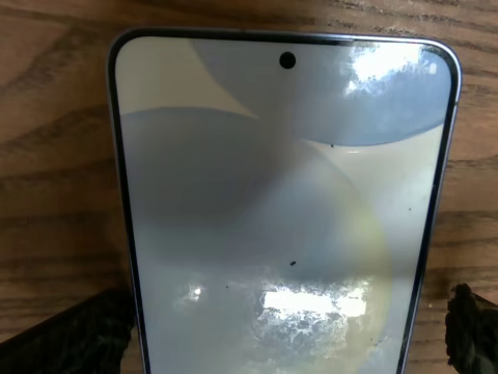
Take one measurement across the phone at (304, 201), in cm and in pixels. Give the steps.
Real span ≈ 7.5 cm
Endpoints: (122, 201), (437, 201)
Apparent span = 437 − 122 = 315 px
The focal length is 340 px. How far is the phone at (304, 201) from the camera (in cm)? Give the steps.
Depth = focal length × real span / apparent span = 340 × 7.5 / 315 = 8.1 cm
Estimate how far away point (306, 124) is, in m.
0.07
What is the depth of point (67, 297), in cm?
9.4
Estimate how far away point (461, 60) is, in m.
0.08
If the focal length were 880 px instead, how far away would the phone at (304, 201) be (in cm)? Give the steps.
Depth = focal length × real span / apparent span = 880 × 7.5 / 315 = 21.0 cm
